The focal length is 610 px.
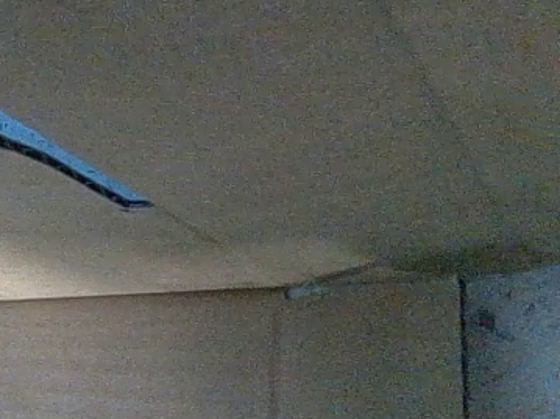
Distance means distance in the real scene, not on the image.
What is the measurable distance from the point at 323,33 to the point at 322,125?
1.7cm

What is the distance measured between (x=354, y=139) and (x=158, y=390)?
0.339ft

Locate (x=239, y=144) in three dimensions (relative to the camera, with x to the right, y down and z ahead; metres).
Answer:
(-0.005, -0.008, 0.078)

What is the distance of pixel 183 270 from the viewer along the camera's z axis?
0.137 meters

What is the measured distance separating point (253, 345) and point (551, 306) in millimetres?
63

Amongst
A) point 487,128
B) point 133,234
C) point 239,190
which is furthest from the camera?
point 133,234

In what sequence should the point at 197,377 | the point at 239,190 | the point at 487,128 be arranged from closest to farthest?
1. the point at 487,128
2. the point at 239,190
3. the point at 197,377

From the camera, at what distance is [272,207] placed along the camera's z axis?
97 millimetres

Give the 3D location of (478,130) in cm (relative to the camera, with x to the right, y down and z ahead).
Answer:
(2.2, -0.9, 7.1)

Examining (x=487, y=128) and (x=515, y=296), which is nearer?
(x=487, y=128)

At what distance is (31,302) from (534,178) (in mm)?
156

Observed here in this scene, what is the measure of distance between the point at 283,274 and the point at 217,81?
73 millimetres

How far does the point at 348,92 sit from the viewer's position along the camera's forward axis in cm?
6.5

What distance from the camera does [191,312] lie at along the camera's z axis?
15.4 cm

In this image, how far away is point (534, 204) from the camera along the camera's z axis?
89mm

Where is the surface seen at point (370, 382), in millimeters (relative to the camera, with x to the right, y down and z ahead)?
(18, 36, 127)

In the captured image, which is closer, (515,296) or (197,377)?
(515,296)

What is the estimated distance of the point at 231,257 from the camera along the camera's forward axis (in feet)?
0.407

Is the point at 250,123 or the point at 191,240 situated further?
the point at 191,240

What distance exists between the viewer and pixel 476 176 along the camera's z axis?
0.268 ft

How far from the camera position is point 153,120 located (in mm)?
73

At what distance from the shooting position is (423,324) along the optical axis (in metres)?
0.125
